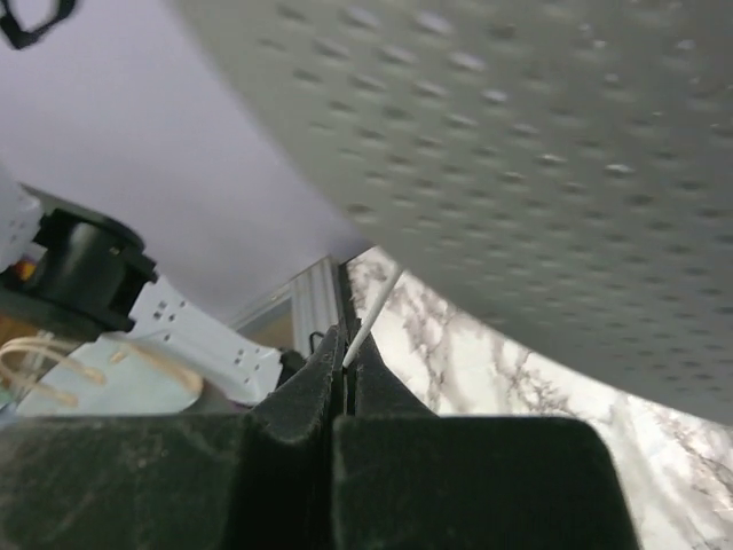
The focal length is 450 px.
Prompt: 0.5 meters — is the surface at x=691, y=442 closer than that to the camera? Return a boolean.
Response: True

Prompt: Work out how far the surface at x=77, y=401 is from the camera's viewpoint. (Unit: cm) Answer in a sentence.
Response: In camera coordinates, the surface at x=77, y=401 has a depth of 75.5 centimeters.

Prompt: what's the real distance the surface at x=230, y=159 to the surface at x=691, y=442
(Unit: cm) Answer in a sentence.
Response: The estimated distance from the surface at x=691, y=442 to the surface at x=230, y=159 is 63.6 centimeters.

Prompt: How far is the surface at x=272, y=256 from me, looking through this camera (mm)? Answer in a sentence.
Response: Relative to the camera, the surface at x=272, y=256 sits at a depth of 802 millimeters.

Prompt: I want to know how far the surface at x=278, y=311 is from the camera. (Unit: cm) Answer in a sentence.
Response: The surface at x=278, y=311 sits 82.6 centimeters from the camera.

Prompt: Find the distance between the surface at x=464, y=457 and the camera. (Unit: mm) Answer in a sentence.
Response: The surface at x=464, y=457 lies at roughly 32 millimeters from the camera.

